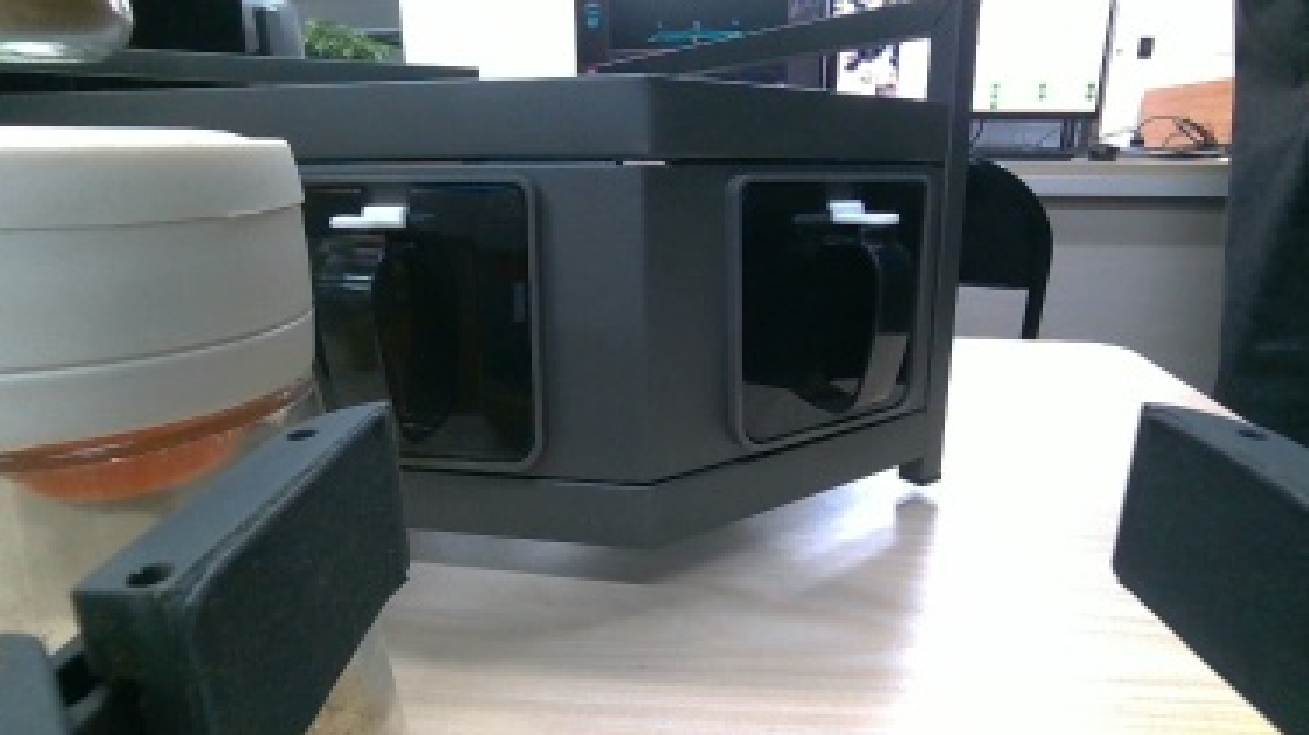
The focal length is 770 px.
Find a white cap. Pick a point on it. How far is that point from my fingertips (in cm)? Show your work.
Where the fingertips would meet: at (747, 427), depth ~ 11.2 cm
White cap: at (131, 295), depth ~ 9.0 cm
Ahead = object depth - fingertip depth = 9.0 - 11.2 = -2.2 cm
Right of the fingertips ~ -7.5 cm
Down from the fingertips ~ -1.7 cm
Straight-line distance = sqrt(ahead**2 + right**2 + down**2) = sqrt((-2.2)**2 + (-7.5)**2 + (-1.7)**2) = 8.0 cm
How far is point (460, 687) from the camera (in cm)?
19.1
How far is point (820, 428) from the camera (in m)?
0.24
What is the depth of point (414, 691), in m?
0.19
